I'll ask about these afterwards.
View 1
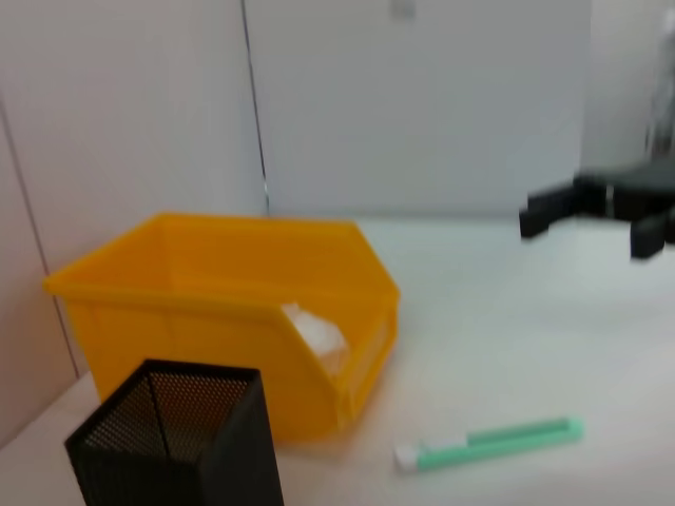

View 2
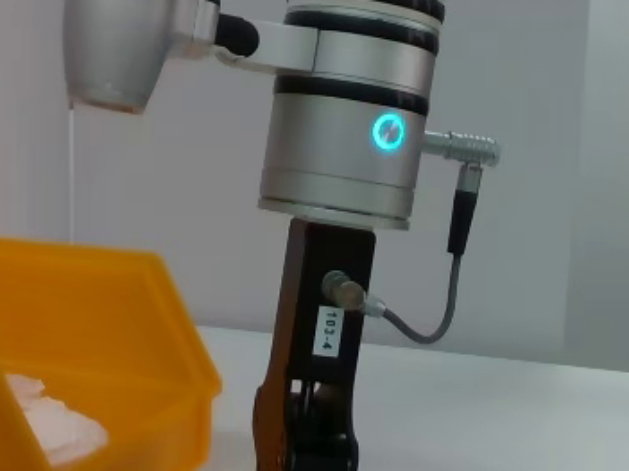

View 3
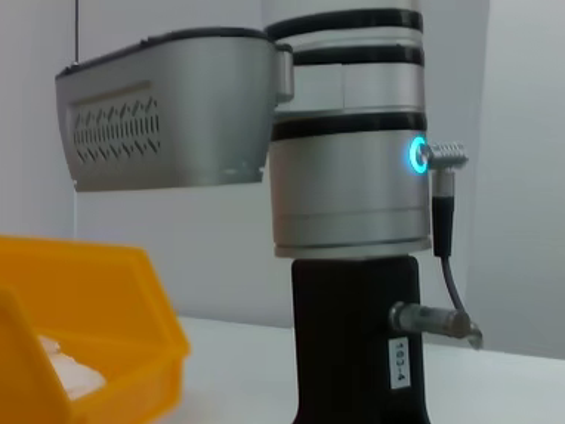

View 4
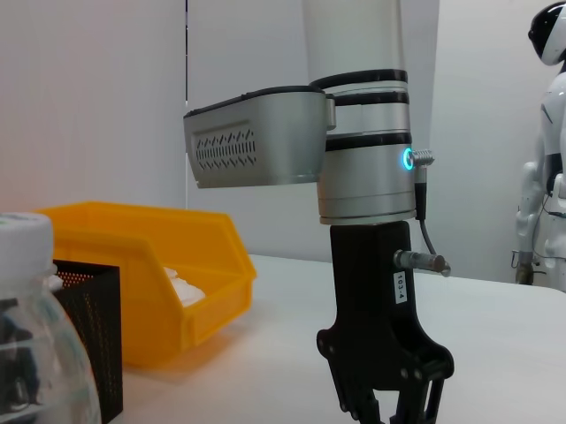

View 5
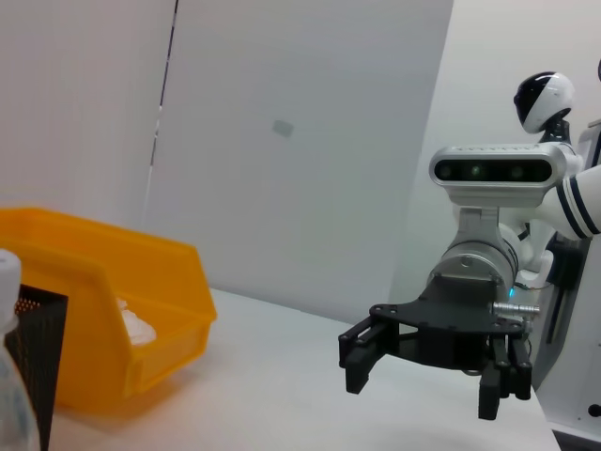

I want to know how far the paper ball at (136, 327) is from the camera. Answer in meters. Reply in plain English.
It's roughly 0.488 m from the lens.
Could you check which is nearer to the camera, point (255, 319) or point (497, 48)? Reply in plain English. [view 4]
Pretty sure it's point (255, 319).
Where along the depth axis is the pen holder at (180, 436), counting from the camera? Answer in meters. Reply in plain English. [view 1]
Somewhere near 0.375 m.
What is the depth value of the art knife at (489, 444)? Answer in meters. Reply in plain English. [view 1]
Roughly 0.413 m.
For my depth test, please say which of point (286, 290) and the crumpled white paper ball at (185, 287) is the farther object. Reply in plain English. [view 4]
Point (286, 290) is further away.
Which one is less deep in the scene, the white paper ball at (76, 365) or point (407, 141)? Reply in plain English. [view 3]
point (407, 141)
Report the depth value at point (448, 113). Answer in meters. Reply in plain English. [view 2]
Close to 0.791 m.
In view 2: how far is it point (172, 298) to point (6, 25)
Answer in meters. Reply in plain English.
0.361 m
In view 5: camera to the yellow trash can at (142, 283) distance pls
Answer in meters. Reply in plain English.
About 0.534 m from the camera.
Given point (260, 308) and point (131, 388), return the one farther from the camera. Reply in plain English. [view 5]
Point (260, 308) is more distant.
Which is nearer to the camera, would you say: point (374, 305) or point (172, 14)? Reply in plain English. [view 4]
Point (374, 305) is nearer the lens.
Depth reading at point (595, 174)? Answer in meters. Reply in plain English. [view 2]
I'd estimate 2.413 m.
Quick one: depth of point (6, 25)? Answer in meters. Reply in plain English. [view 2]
Around 0.785 m.
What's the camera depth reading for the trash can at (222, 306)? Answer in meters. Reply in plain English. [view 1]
Estimated at 0.395 m.
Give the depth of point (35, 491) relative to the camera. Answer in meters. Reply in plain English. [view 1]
It's 0.429 m away.
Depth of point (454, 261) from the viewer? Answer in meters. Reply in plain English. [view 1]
Maybe 0.686 m.
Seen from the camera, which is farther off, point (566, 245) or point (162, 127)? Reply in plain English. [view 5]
Farther: point (566, 245)
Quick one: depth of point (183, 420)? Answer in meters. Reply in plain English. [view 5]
Maybe 0.452 m.
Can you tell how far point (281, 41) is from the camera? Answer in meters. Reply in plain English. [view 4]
Looks like 0.840 m.
